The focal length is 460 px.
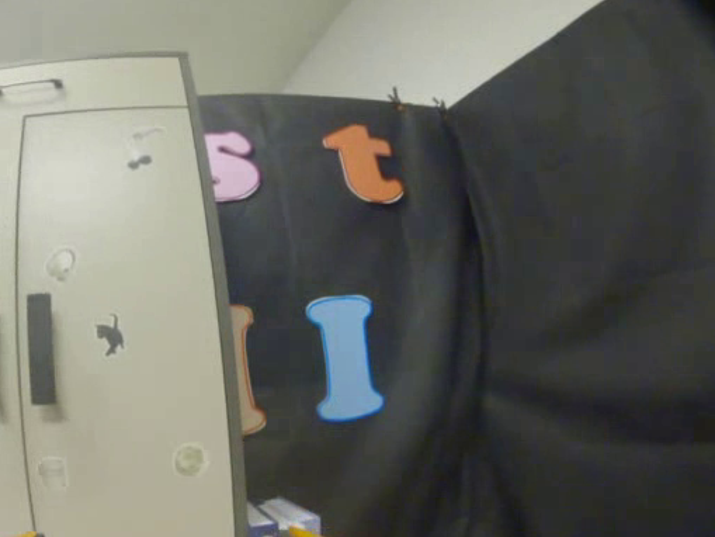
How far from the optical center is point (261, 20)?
2134mm

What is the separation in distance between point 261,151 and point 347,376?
0.690 m

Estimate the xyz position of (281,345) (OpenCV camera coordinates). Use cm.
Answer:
(-17.1, 19.7, 100.1)

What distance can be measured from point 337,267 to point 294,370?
0.306 meters

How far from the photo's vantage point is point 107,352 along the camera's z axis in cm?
46.0

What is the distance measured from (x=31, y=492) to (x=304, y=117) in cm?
124.4

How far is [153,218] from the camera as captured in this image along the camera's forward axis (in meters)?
0.548

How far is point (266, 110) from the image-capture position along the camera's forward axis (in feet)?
4.065

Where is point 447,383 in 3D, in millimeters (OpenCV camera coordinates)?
(252, 316, 1144)

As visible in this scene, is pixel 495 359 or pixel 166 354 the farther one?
pixel 495 359

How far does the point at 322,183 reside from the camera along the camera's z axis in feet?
3.934

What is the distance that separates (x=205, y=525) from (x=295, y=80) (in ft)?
9.023

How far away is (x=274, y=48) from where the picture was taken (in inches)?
94.28

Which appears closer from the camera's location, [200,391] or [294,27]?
[200,391]

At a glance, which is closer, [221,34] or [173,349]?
[173,349]

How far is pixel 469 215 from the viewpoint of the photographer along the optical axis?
1.359m

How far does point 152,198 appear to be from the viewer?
559mm

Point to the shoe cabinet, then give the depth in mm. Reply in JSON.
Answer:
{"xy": [44, 340], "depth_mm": 421}
